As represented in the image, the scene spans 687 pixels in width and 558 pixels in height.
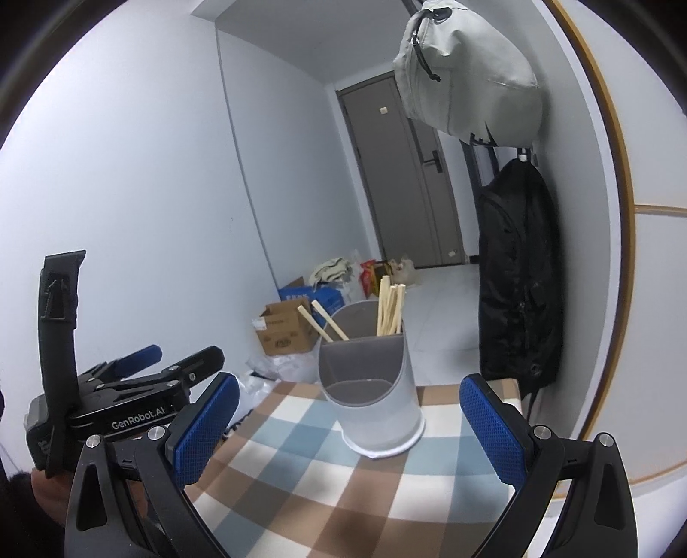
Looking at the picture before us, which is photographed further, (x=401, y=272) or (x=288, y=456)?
(x=401, y=272)

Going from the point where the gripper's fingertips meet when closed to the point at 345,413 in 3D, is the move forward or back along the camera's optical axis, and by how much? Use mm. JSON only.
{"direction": "forward", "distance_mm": 146}

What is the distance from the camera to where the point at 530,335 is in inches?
14.23

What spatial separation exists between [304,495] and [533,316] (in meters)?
0.422

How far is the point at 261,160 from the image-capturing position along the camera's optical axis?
1.420 metres

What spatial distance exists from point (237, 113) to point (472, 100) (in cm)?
154.6

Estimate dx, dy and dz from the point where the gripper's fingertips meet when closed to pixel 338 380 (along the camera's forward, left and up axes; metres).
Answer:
(0.203, 0.019, -0.070)

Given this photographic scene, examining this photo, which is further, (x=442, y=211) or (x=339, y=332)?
(x=442, y=211)

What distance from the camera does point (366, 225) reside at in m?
2.614

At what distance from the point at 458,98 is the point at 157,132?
4.200 ft

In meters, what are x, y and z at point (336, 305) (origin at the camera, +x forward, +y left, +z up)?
(1.548, 0.090, -0.044)

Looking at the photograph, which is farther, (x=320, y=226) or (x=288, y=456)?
(x=320, y=226)

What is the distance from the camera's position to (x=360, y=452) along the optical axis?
29.6 cm

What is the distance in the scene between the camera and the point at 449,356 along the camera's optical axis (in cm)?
113.4

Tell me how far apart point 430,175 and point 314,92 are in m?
1.374

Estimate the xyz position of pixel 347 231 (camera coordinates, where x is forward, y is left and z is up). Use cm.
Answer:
(232.0, 3.8, 60.0)

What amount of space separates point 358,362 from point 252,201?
4.442 feet

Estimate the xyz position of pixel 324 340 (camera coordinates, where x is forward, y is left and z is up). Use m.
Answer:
(0.336, 0.035, -0.054)

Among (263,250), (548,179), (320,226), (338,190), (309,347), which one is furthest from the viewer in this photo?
(338,190)

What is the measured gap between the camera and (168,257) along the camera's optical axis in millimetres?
929

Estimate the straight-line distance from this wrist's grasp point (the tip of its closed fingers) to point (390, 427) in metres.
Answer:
0.190

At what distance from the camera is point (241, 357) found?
4.068ft

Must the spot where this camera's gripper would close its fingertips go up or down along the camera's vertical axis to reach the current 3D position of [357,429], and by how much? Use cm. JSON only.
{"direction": "down", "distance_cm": 11.5}

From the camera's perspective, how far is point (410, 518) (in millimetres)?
200

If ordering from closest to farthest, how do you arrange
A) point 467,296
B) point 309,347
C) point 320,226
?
point 309,347 < point 467,296 < point 320,226

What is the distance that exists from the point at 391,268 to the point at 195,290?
1.498 meters

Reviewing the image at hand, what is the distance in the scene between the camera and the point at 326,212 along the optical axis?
2.050 metres
